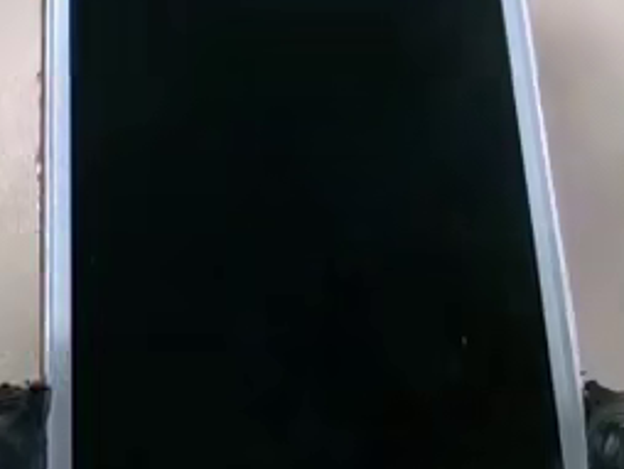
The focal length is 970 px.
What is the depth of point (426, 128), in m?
0.11
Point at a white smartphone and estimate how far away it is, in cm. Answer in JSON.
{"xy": [313, 379], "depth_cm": 9.9}
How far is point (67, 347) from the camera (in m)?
0.10
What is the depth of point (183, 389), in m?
0.10
